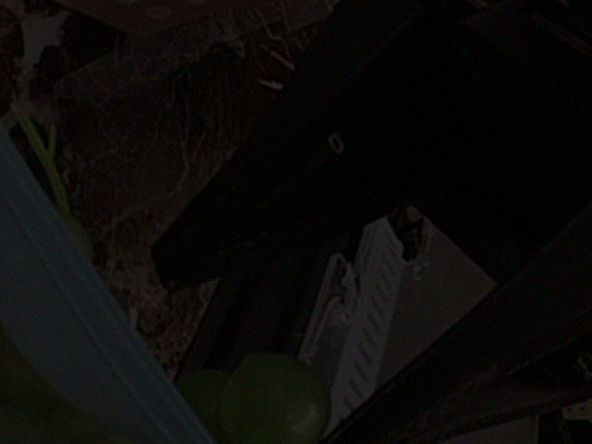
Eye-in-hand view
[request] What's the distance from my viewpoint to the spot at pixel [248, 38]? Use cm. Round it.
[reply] ~30 cm
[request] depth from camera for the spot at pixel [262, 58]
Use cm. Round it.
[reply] ~31 cm
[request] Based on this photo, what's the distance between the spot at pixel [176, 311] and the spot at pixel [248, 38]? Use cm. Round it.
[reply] ~14 cm
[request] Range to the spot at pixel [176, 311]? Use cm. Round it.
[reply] ~23 cm
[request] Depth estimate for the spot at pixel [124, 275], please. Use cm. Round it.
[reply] ~21 cm
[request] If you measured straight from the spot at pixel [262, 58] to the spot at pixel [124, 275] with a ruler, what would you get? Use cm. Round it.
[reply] ~14 cm
